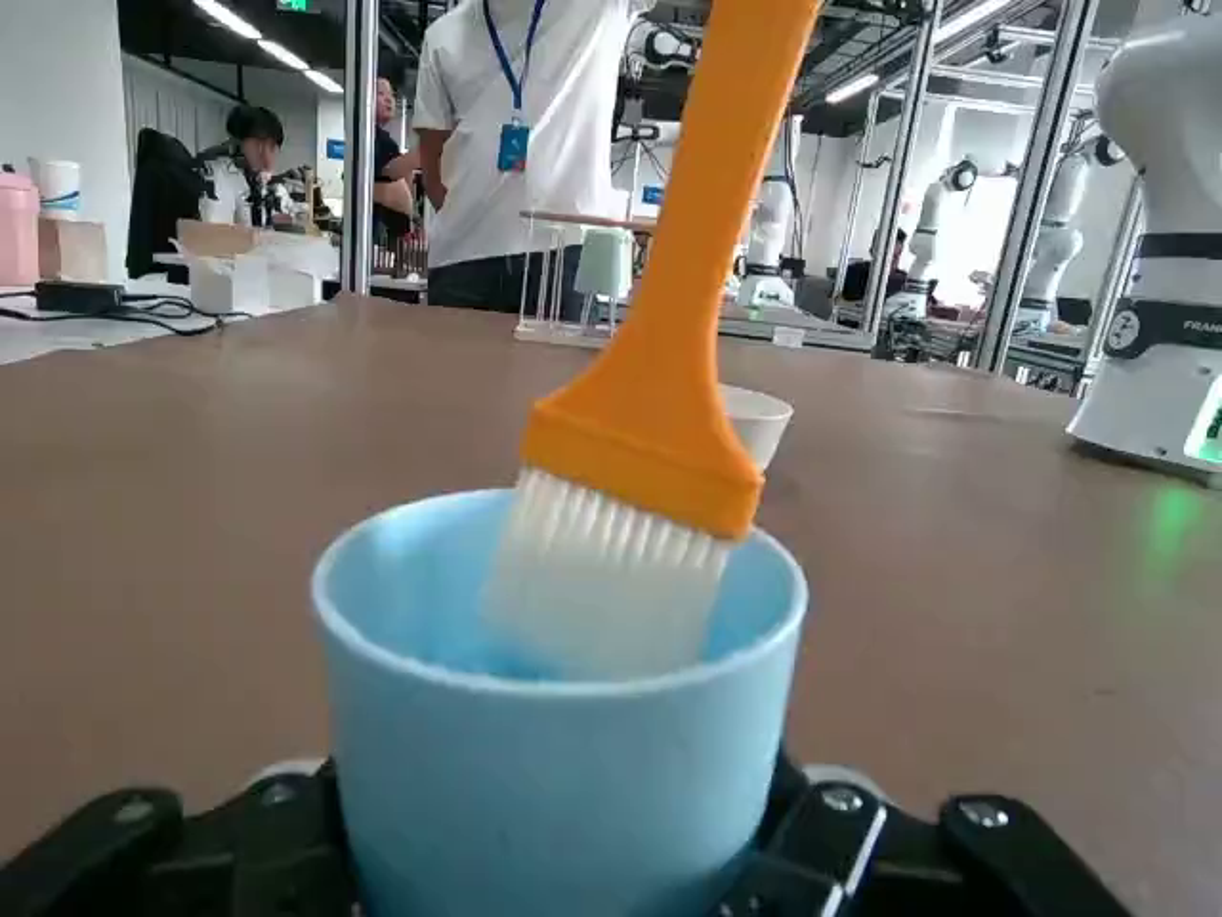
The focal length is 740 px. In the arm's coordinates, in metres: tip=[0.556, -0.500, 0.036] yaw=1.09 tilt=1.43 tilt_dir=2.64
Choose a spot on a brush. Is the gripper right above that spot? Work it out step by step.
Brush: pixel (661, 342)
Spot straight below the gripper: (559, 864)
Gap right in the image ~ 0.007 m
Gap up in the image ~ -0.027 m (measured in the arm's xy plane; from this camera angle, the point appears above the landing spot)
Image right, in the arm's axes = (cos(yaw), sin(yaw)) = (cos(1.09), sin(1.09)) = (0.462, 0.887)
Image up, in the arm's axes = (-sin(yaw), cos(yaw)) = (-0.887, 0.462)
Move = gap right * image right + gap up * image up = 0.007 * (0.462, 0.887) + (-0.027) * (-0.887, 0.462) = (0.027, -0.006) m
Goal = tip + move = (0.556, -0.500) + (0.027, -0.006) = (0.583, -0.506) m
Length of the move = sqrt(0.027**2 + (-0.006)**2) = 0.028 m
Lined up (within 0.02 m)? 0.028 >= 0.02, so no
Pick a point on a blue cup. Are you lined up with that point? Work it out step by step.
Blue cup: pixel (556, 744)
Spot straight below the gripper: (559, 864)
Gap right in the image ~ -0.002 m
Gap up in the image ~ -0.072 m (measured in the arm's xy plane; from this camera angle, the point appears above the landing spot)
Image right, in the arm's axes = (cos(yaw), sin(yaw)) = (cos(1.09), sin(1.09)) = (0.462, 0.887)
Image up, in the arm's axes = (-sin(yaw), cos(yaw)) = (-0.887, 0.462)
Move = gap right * image right + gap up * image up = -0.002 * (0.462, 0.887) + (-0.072) * (-0.887, 0.462) = (0.063, -0.035) m
Goal = tip + move = (0.556, -0.500) + (0.063, -0.035) = (0.619, -0.535) m
Length of the move = sqrt(0.063**2 + (-0.035)**2) = 0.072 m
Lined up (within 0.02 m)? 0.072 >= 0.02, so no
